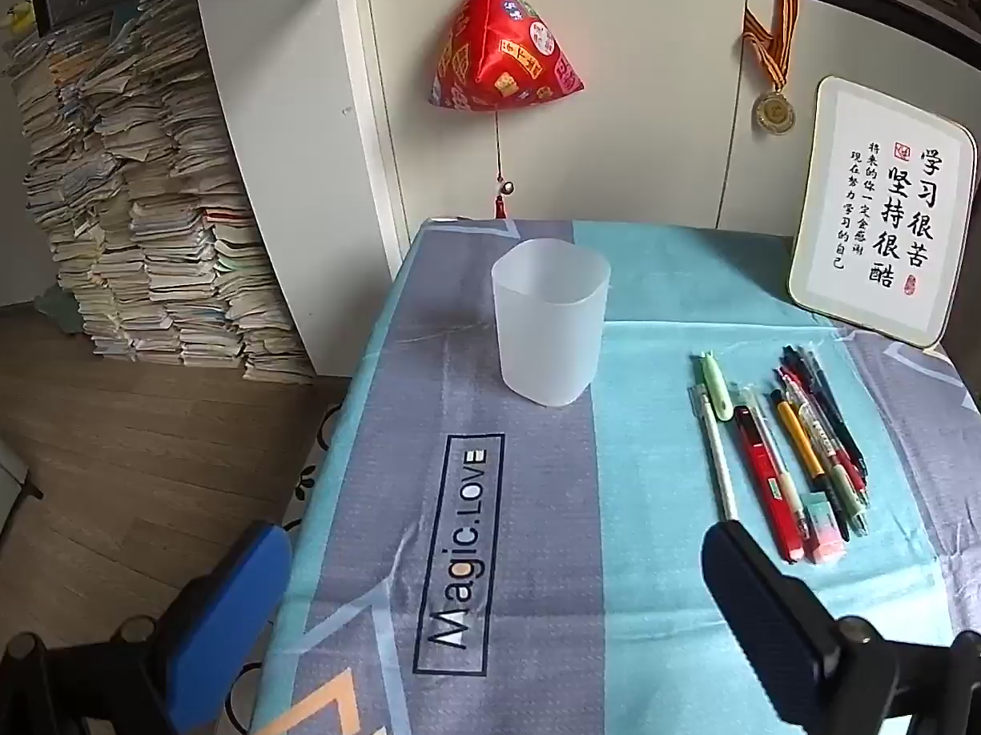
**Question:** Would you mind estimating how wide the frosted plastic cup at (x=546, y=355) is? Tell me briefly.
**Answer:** About 3 inches, judging by the image.

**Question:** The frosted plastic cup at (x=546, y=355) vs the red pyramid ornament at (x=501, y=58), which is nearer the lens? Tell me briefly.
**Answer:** Looks like the frosted plastic cup.

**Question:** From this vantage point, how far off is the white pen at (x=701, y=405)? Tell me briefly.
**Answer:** Depth: 14 inches.

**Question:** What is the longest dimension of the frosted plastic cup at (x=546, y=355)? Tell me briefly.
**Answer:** Looks like 5 inches.

